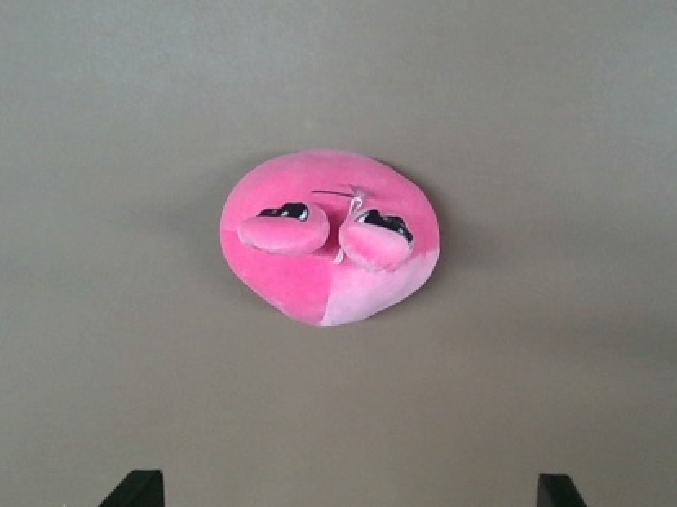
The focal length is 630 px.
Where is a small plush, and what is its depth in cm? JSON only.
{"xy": [330, 235], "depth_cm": 47.1}
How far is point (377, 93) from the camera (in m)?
0.579
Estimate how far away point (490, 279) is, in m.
0.616
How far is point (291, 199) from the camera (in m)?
0.487
